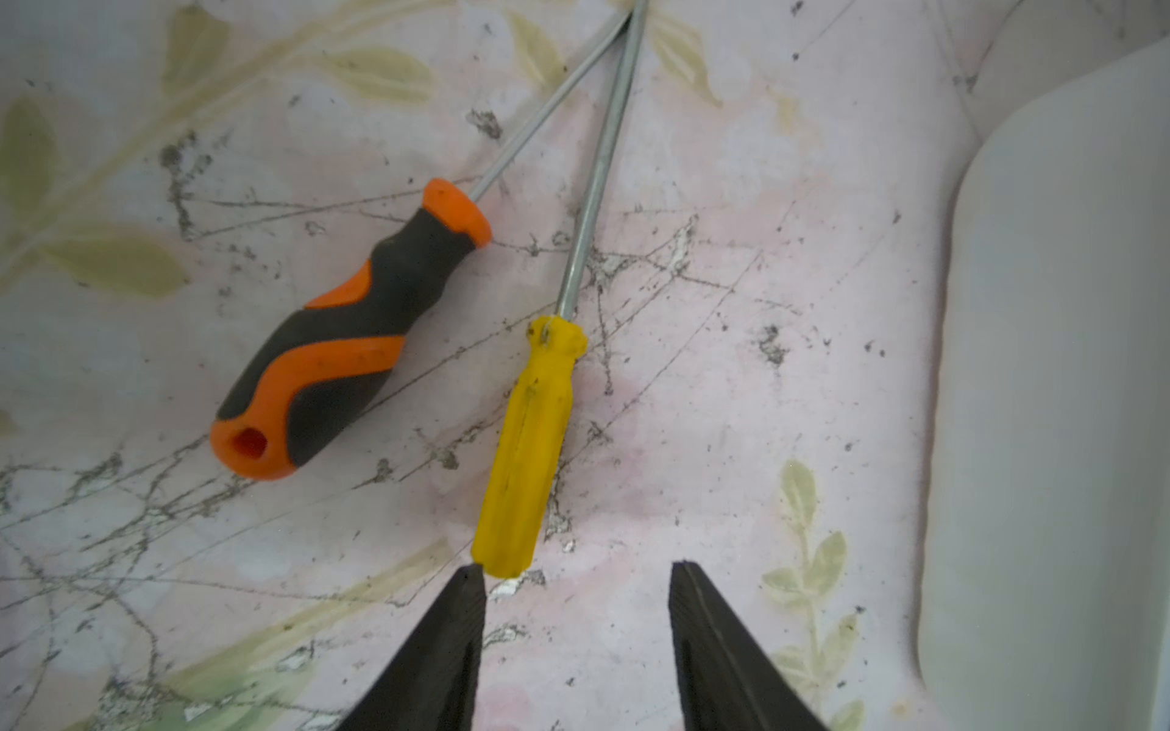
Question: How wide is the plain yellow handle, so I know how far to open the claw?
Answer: Roughly 1.7 cm

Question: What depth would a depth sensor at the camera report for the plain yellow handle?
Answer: Roughly 10.9 cm

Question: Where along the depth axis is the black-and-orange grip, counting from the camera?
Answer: Roughly 9.2 cm

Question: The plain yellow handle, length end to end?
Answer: Roughly 6.7 cm

